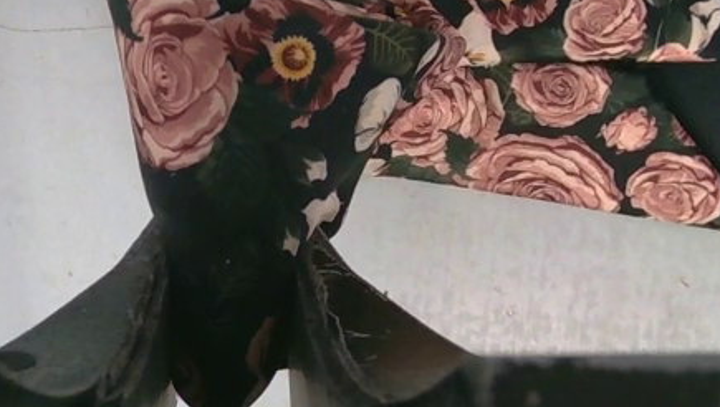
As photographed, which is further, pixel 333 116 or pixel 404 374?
pixel 333 116

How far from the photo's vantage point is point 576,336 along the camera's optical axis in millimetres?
219

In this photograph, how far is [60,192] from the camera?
0.762 feet

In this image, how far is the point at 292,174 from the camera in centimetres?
11.0

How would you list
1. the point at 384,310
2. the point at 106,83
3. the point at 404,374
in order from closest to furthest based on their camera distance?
the point at 404,374, the point at 384,310, the point at 106,83

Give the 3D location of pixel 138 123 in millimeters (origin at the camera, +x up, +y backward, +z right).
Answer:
(12, -106, -35)

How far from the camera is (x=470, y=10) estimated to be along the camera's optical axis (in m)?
0.18

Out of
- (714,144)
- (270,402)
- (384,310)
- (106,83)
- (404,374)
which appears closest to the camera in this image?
(404,374)

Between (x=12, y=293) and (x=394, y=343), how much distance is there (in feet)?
0.70

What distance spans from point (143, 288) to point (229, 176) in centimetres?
2.1

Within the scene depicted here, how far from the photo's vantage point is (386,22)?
4.21 inches

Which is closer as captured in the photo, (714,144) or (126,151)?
(714,144)

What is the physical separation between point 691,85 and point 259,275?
0.12 metres

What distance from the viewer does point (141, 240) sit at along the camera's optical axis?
0.388 ft

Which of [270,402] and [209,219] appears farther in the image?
[270,402]

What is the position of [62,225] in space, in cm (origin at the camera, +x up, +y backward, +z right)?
(-0.8, -23.7, -10.4)

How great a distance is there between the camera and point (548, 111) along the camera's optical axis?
189 mm

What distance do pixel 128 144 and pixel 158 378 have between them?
0.464 ft

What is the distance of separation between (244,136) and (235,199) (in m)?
0.01

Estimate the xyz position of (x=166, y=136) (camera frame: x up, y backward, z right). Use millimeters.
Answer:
(10, -105, -29)

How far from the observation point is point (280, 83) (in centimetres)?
10.4

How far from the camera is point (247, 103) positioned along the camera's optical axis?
10.3cm

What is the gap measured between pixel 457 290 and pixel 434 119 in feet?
0.18
